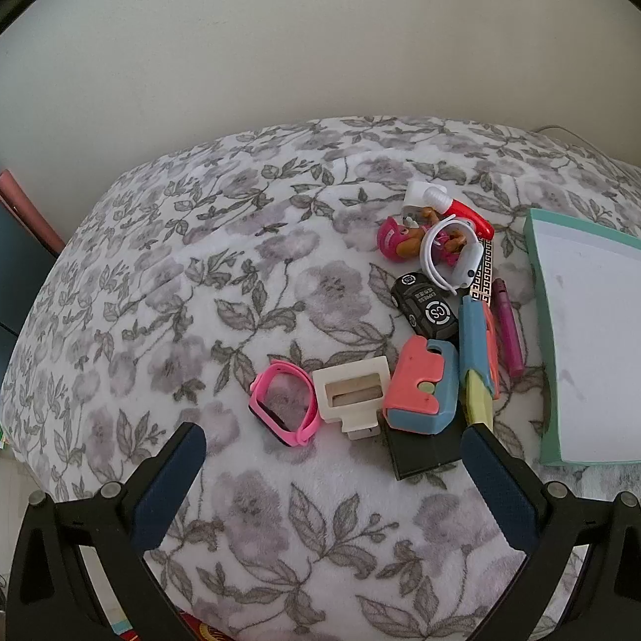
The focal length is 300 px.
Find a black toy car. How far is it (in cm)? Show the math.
Pixel: (424, 306)
Opposite edges: (409, 324), (446, 299)
Size in the image = sqrt((446 - 409)^2 + (324 - 299)^2) = 45 px
True size ≈ 3.4 cm
Distance from the camera = focal length * true size / size in the image = 300 * 3.4 / 45 = 22.7 cm
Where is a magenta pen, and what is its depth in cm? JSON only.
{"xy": [508, 326], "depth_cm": 20.6}
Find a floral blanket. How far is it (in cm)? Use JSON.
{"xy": [146, 276], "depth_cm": 33.4}
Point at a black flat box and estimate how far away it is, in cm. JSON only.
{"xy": [424, 451], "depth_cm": 16.8}
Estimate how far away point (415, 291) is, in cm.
22.2
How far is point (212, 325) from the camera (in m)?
0.278
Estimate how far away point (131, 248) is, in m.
0.387
